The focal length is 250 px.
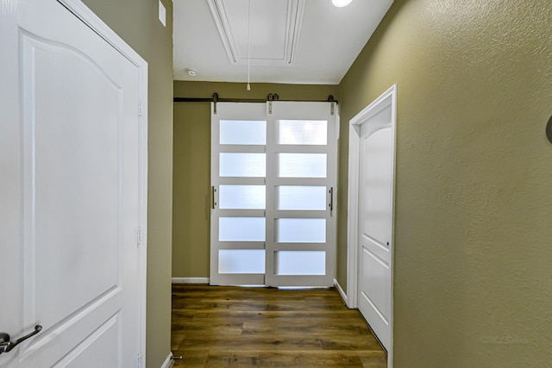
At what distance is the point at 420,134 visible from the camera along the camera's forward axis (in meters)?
1.44

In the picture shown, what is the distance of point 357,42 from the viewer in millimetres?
2266

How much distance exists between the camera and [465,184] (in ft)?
3.59

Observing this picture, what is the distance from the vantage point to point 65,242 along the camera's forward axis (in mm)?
901

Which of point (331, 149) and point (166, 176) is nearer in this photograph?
point (166, 176)

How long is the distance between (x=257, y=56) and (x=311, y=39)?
0.59 m

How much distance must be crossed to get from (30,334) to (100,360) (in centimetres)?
47

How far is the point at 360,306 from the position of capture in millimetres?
2604

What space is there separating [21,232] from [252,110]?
2.71 metres

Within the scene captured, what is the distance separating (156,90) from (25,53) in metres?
0.86

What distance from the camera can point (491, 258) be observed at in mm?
959

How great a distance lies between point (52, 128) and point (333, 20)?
6.39 feet

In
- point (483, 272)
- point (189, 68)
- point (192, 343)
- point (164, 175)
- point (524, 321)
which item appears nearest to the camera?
point (524, 321)

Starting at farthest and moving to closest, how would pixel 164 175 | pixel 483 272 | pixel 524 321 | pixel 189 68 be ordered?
pixel 189 68 > pixel 164 175 > pixel 483 272 > pixel 524 321

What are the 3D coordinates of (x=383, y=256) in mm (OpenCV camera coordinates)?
(880, 593, 2080)

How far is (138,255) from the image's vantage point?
1375 mm

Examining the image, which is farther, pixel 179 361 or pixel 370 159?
pixel 370 159

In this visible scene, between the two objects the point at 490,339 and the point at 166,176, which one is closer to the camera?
the point at 490,339

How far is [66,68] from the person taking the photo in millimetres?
891

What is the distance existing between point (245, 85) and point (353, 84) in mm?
1336

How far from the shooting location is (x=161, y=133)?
65.2 inches

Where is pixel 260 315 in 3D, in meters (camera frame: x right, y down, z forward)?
(-0.16, 1.31, 2.51)

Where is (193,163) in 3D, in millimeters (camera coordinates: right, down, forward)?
(-1048, -263, 3232)
